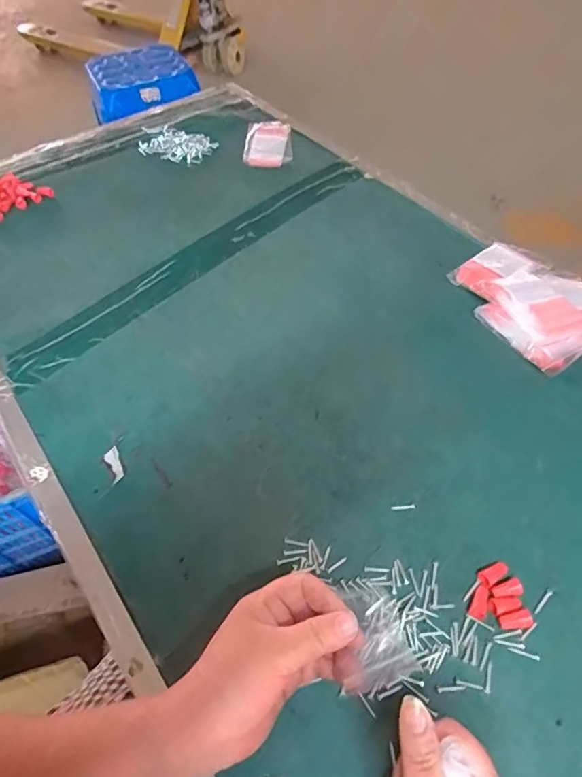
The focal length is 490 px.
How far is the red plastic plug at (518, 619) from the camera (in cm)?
35.5
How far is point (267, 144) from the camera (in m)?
0.77
